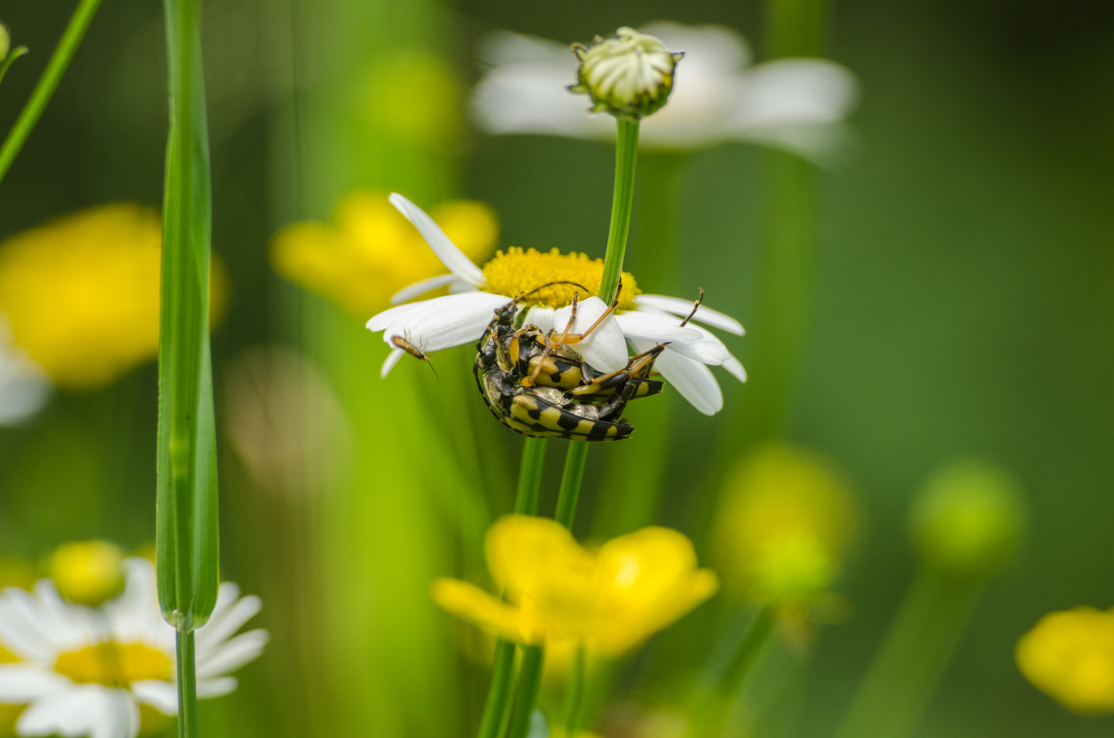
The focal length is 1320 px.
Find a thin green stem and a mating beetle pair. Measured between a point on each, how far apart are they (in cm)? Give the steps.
Thin green stem: at (619, 206), depth ≈ 10.4 cm
Mating beetle pair: at (557, 381), depth ≈ 12.3 cm
Gap in the image plane ≈ 1.5 cm
Depth gap = 12.3 − 10.4 = 1.9 cm
Total distance = √(gap in the image plane² + depth gap²) = √(1.5² + 1.9²) = 2.4 cm
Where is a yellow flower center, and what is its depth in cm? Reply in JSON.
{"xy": [550, 278], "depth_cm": 12.9}
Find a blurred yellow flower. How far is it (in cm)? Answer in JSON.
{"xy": [580, 586], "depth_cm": 12.8}
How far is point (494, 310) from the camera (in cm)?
12.6
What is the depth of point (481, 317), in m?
0.126
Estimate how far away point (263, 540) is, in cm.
19.3
